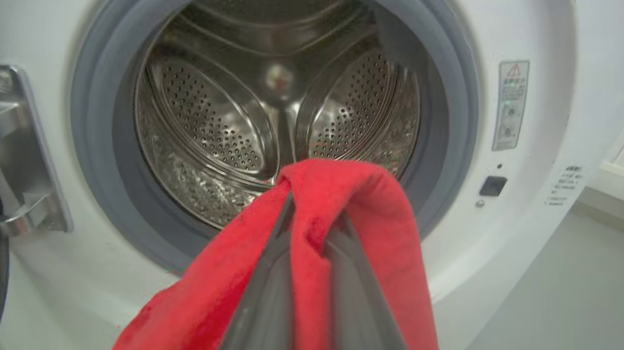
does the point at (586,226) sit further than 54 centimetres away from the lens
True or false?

true

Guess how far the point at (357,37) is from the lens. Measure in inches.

22.2 inches

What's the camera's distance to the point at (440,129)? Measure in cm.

26.5 centimetres

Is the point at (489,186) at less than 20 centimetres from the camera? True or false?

false

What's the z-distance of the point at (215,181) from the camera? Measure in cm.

64.9 centimetres

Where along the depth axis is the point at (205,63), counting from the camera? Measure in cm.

58.0 centimetres

